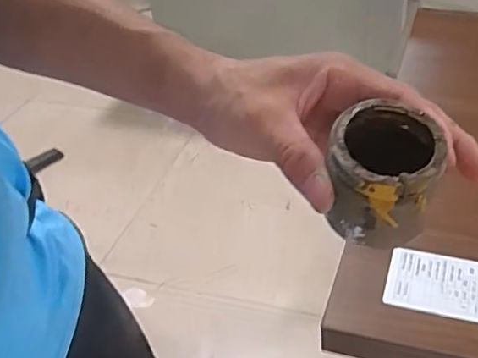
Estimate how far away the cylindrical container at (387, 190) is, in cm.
28.1
